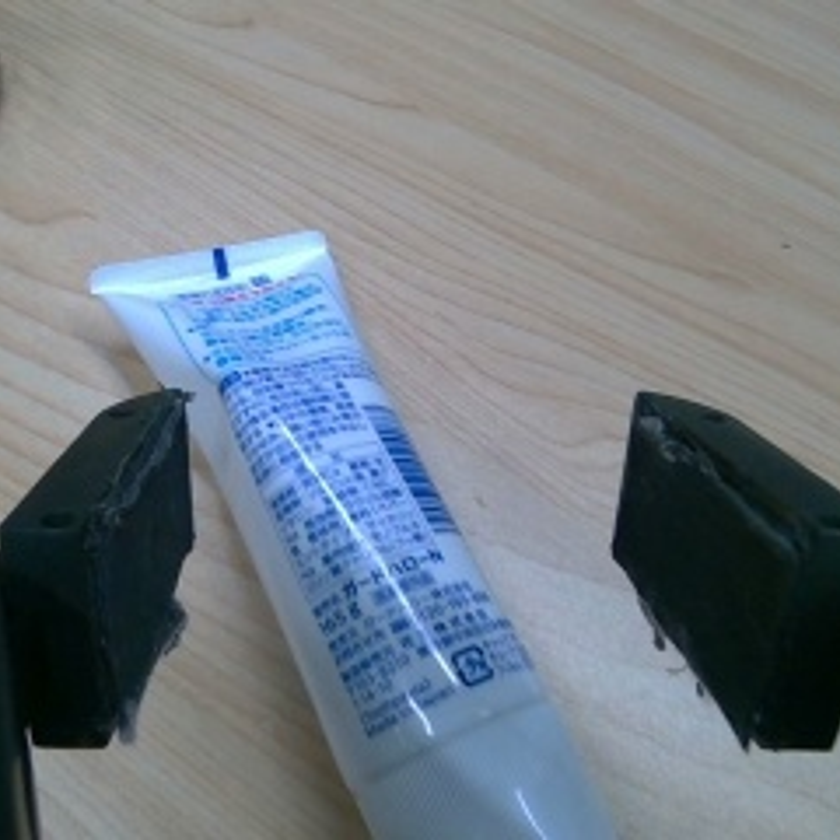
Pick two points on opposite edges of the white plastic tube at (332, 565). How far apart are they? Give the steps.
Actual size ≈ 3.8 cm
Opposite edges: (270, 597), (447, 506)
Size in the image = √((447 - 270)² + (597 - 506)²) = 199 px
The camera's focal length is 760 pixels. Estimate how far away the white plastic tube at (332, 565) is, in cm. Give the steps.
Distance = focal length × actual size / size in the image = 760 × 3.8 / 199 = 14.5 cm
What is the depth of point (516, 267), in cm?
21.7
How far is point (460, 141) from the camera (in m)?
0.239
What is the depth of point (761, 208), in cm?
23.8
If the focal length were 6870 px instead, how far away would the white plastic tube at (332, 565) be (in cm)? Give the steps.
Distance = focal length × actual size / size in the image = 6870 × 3.8 / 199 = 131.2 cm
